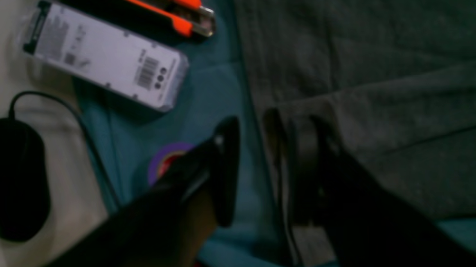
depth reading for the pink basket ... Not in this picture
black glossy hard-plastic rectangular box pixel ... Not in the image
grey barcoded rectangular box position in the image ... (107, 55)
